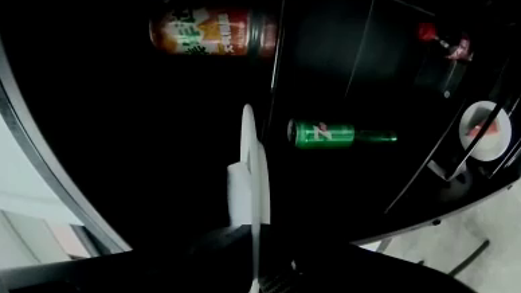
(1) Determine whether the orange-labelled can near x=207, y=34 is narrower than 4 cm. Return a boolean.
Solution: False
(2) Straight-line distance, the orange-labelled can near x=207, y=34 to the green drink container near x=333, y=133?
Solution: About 25.4 cm.
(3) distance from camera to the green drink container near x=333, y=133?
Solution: About 33.7 cm.
